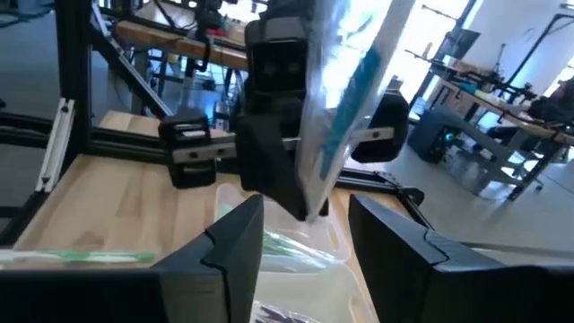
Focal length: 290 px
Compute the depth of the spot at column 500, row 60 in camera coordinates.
3.6 m.
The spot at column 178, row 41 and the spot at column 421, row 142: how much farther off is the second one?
2.1 m.
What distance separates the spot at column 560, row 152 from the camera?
2.9 m.
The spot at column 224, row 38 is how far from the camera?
1.5 m.
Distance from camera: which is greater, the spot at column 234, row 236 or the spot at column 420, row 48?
The spot at column 420, row 48.
